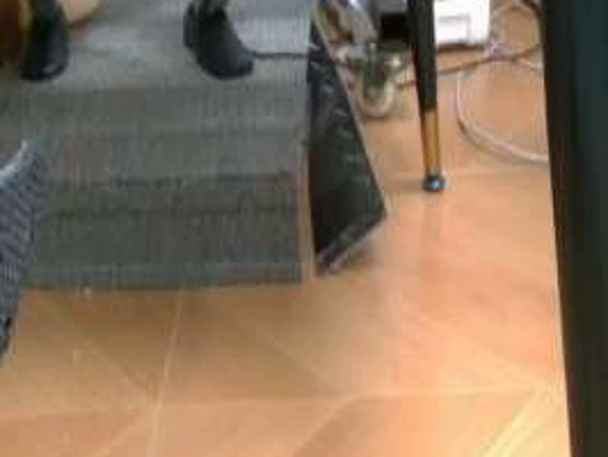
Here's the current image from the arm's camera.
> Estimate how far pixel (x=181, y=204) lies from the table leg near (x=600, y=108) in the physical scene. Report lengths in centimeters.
about 67.5 cm
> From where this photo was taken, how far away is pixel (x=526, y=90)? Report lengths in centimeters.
about 129.7 cm
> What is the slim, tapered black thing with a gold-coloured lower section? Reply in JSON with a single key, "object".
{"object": "furniture leg"}
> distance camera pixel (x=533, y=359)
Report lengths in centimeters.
about 79.1 cm
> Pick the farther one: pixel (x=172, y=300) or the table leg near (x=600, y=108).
pixel (x=172, y=300)
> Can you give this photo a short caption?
A grey striped mat lies on a shiny wooden floor near furniture legs and loose cables.
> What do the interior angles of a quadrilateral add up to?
The interior angles of a quadrilateral add up to 360 degrees.
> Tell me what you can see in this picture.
I see a grey mat on a light brown wooden floor, with dark footwear-like shapes at the top left, a flat black panel leaning by the mat's right edge, a slim black furniture leg with a gold-coloured lower part, and some cables at the top right.
